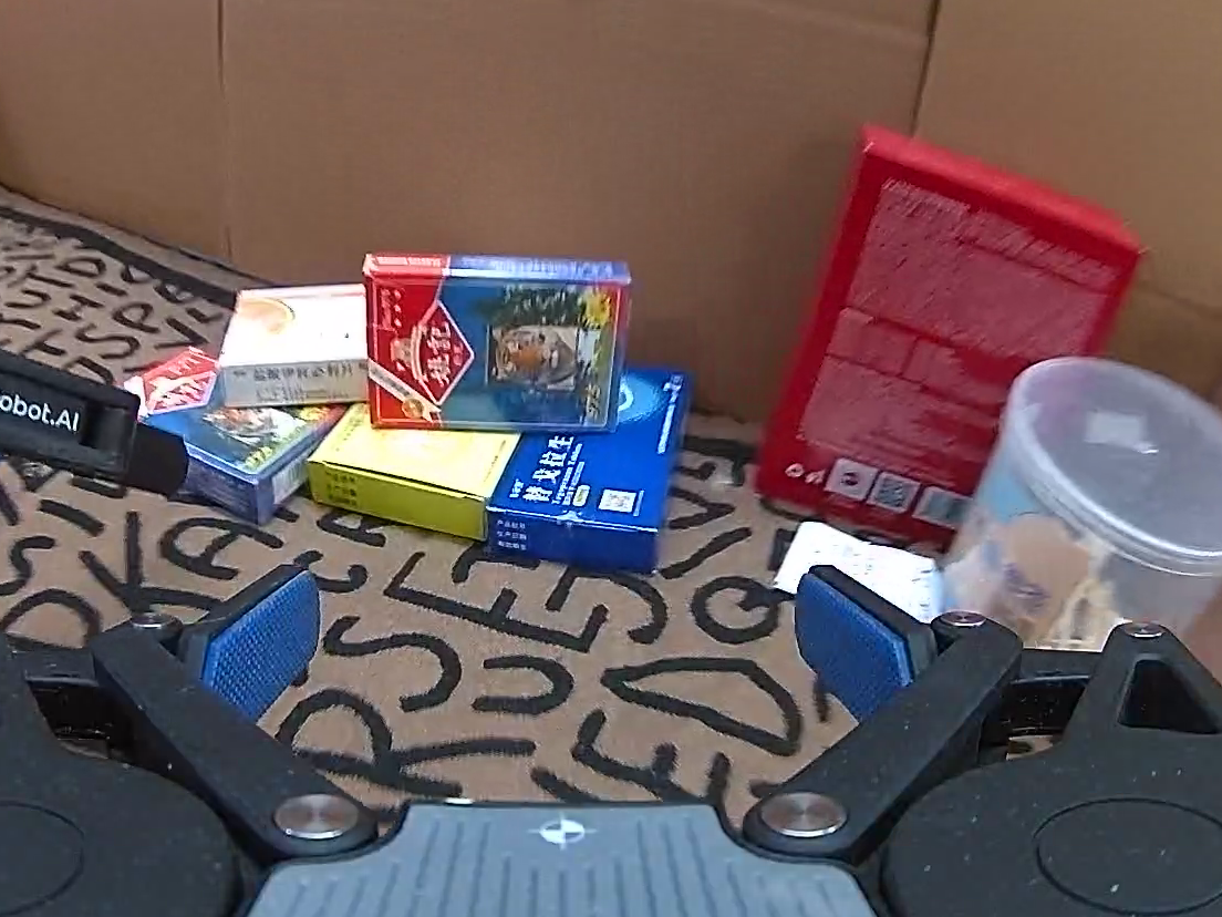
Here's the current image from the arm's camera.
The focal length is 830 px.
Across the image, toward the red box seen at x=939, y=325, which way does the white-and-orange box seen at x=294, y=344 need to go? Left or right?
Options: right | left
right
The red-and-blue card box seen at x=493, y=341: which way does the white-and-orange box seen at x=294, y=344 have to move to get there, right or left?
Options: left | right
right
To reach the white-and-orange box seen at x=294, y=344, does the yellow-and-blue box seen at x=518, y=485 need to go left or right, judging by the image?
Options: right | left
left
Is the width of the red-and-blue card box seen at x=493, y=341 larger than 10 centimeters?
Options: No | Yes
No
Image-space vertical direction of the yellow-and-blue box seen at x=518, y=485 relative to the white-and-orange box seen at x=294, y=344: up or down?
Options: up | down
down
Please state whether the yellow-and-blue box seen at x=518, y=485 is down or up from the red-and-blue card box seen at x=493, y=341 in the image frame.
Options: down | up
down
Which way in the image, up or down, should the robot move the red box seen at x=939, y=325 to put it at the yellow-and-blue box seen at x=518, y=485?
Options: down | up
down
